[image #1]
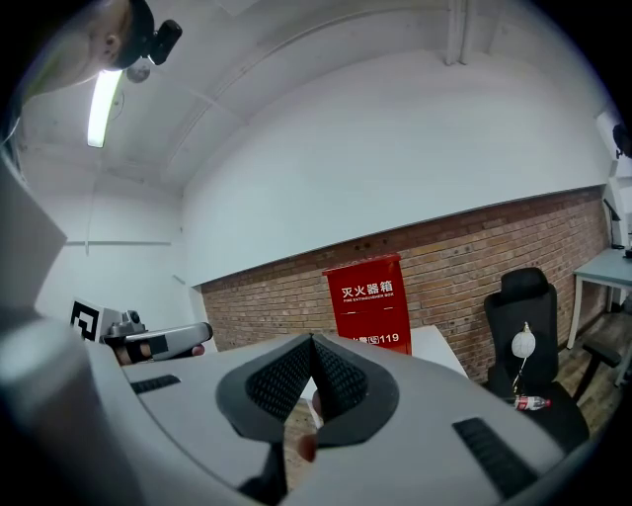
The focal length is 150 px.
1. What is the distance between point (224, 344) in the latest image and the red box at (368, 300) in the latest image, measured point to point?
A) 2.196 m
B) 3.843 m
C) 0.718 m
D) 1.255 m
A
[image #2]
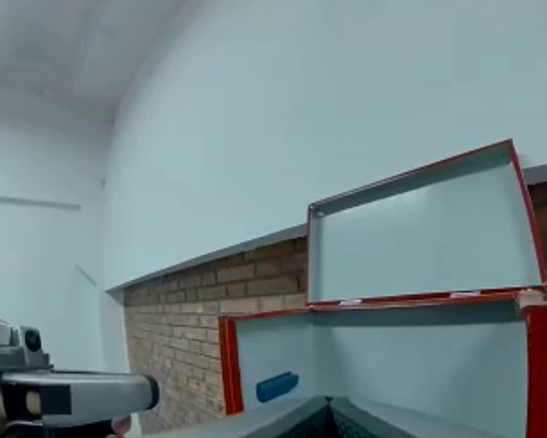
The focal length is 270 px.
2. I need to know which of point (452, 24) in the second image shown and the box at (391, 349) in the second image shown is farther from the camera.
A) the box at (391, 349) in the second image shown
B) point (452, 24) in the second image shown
B
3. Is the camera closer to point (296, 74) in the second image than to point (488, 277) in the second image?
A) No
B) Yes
A
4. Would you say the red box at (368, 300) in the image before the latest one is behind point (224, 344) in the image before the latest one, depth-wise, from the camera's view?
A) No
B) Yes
A
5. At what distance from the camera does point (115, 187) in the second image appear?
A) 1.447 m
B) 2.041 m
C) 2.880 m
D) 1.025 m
B
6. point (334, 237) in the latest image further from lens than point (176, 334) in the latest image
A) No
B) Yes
A
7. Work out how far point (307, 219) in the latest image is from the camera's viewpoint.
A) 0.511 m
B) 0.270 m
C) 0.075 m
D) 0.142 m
A
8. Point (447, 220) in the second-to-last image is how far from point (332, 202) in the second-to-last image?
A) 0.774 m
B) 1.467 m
A
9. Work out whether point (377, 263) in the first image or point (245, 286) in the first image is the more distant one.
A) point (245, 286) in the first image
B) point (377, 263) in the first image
A
